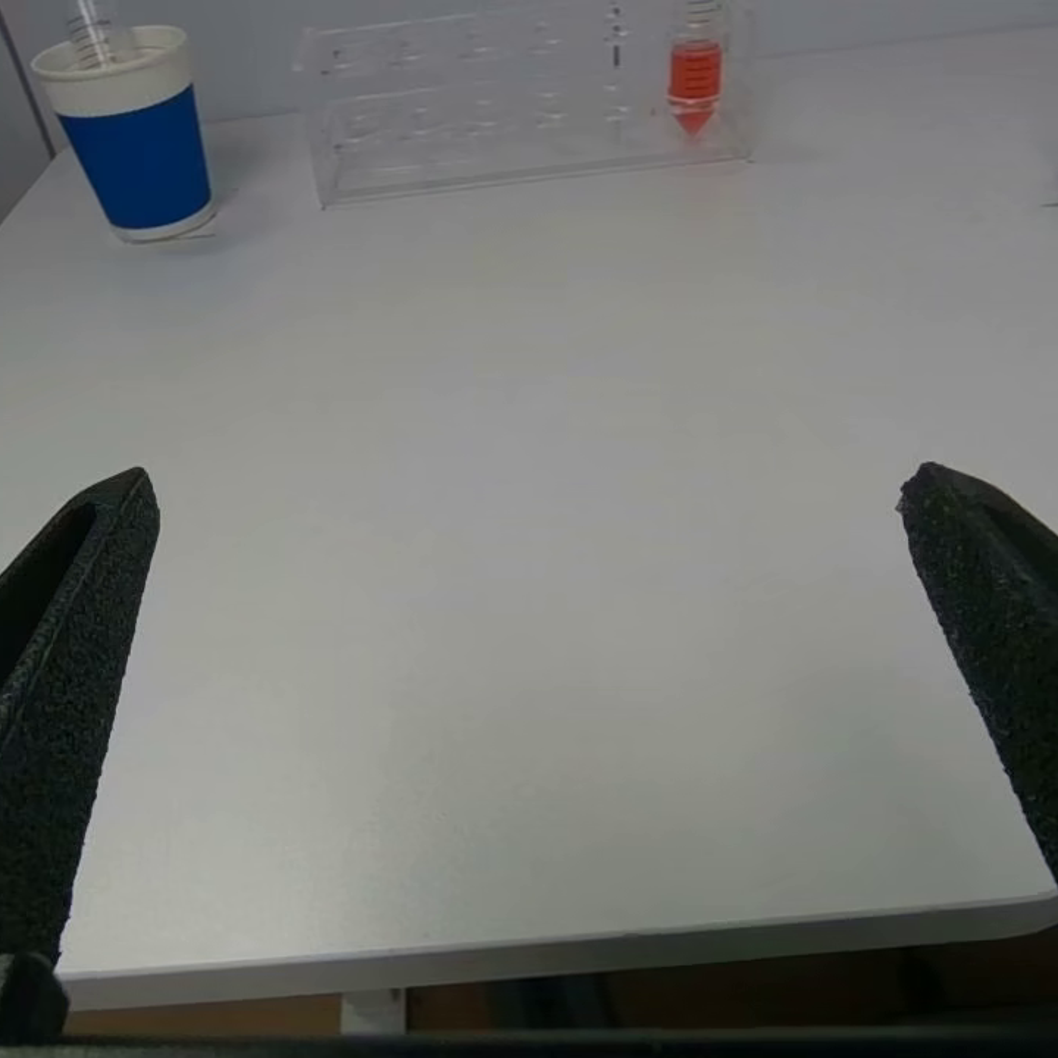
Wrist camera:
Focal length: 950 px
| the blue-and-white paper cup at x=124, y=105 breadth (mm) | 66 |
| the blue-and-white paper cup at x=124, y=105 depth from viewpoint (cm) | 47.1 |
